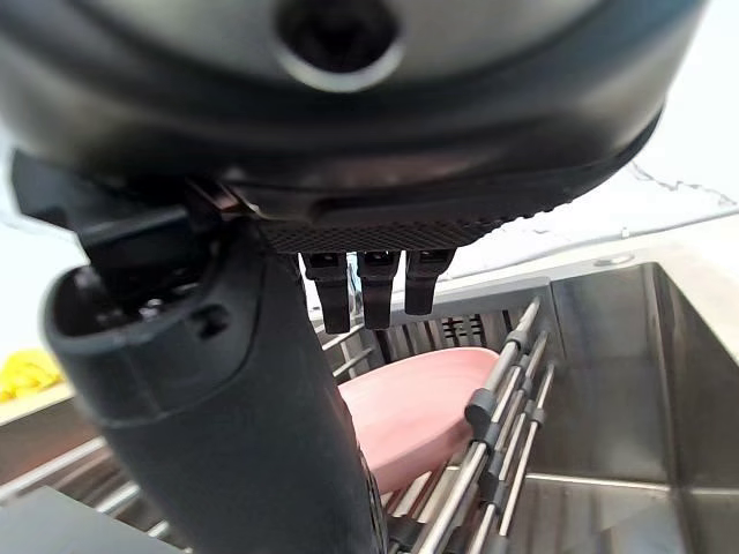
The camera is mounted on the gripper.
[request] Tell which is farther away: the point at column 539, row 283 or the point at column 259, row 531.
[a] the point at column 539, row 283 [b] the point at column 259, row 531
[reply] [a] the point at column 539, row 283
[request] The point at column 709, row 166 is how far from the camera?
[a] 28.3 inches [b] 60.9 inches [c] 131.1 inches [d] 13.2 inches
[reply] [d] 13.2 inches
[request] Please tell me the depth of the point at column 303, row 448 as seen from the camera.
[a] 1.2 inches [b] 2.5 inches [c] 0.6 inches [d] 0.3 inches
[reply] [b] 2.5 inches
